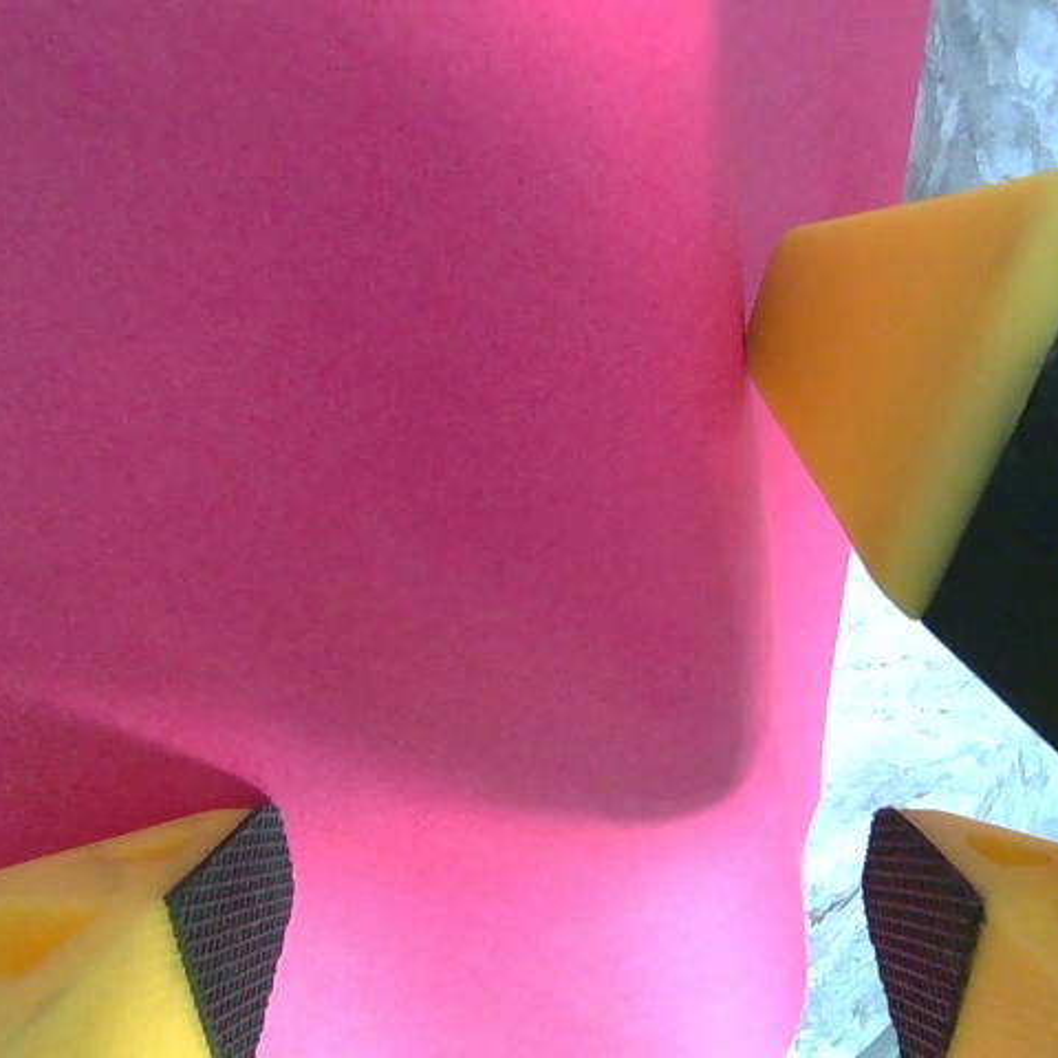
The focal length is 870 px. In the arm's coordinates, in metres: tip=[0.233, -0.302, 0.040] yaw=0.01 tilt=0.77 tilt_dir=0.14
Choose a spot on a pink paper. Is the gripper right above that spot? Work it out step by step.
Pink paper: pixel (320, 461)
Where the gripper would land: (428, 747)
Gap right in the picture: about -0.011 m
Gap up in the picture: about 0.041 m
Picture right, in the arm's axes = (cos(yaw), sin(yaw)) = (cos(0.01), sin(0.01)) = (1.000, 0.010)
Picture up, in the arm's axes = (-sin(yaw), cos(yaw)) = (-0.010, 1.000)
Move = gap right * picture right + gap up * picture up = -0.011 * (1.000, 0.010) + 0.041 * (-0.010, 1.000) = (-0.011, 0.041) m
Target = tip + move = (0.233, -0.302) + (-0.011, 0.041) = (0.222, -0.261) m
Distance to move = sqrt((-0.011)^2 + 0.041^2) = 0.042 m
Lined up (within 0.02 m)? 0.042 >= 0.02, so no
